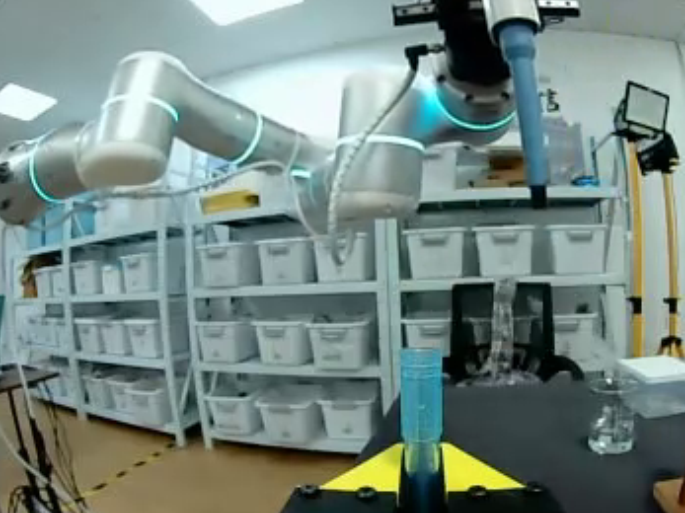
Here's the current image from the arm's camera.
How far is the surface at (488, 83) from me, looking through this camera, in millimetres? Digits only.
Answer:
334
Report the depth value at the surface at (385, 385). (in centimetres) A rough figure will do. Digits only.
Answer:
196
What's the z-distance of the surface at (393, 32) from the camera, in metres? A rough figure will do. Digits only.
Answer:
2.55
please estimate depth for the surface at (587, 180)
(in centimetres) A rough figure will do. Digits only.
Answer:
174
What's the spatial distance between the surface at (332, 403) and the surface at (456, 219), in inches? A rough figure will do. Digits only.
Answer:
48
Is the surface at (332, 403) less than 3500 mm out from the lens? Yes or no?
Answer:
yes
